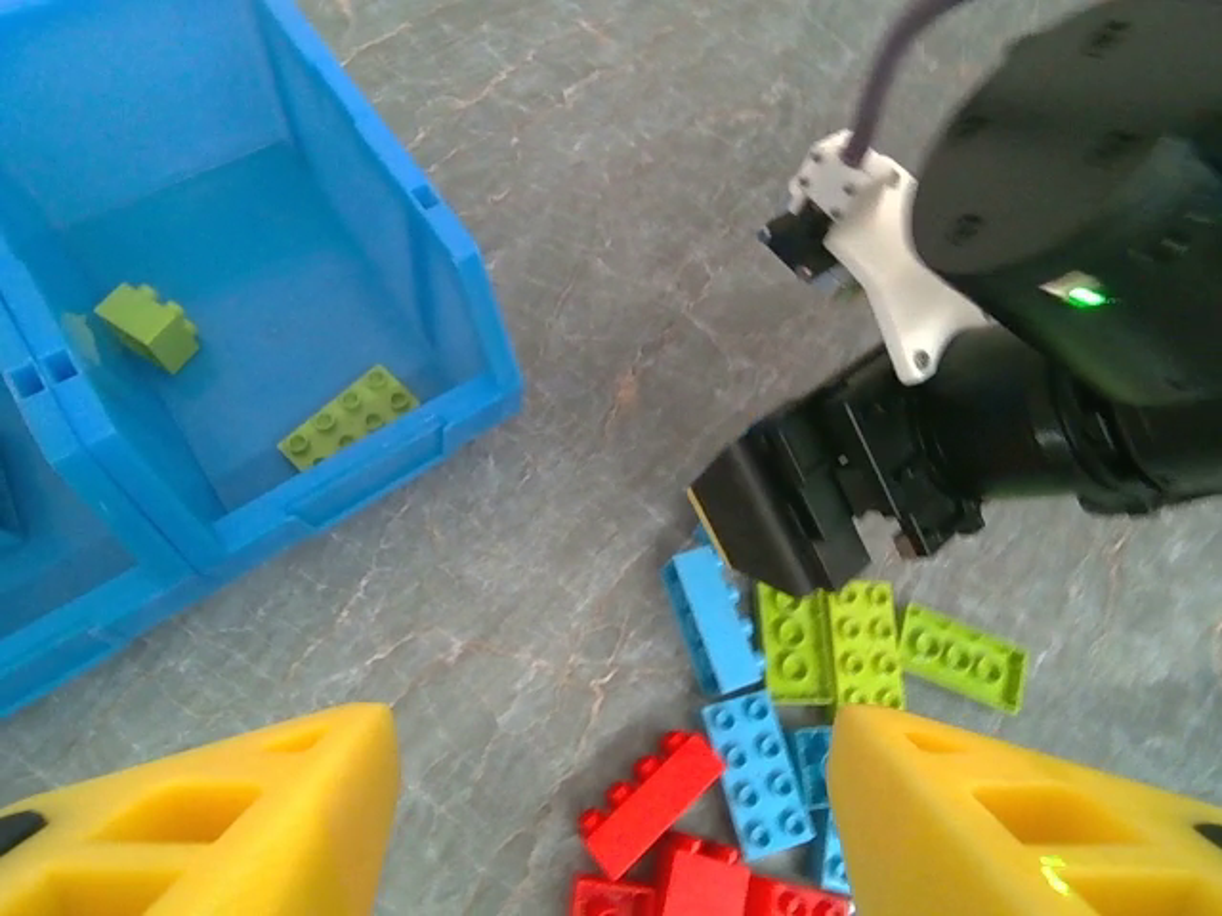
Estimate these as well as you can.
Q1. To crop away whatever lies beyond the red lego at (642, 810), on the side opposite the lime green lego at (375, 401), which edge of the image would you trim, right or left?
A1. Right

Q2. Leave the rightmost of the two items and take the other. Which one gets taken, the light blue lego at (770, 815) or the lime green lego at (375, 401)?
A2. The lime green lego

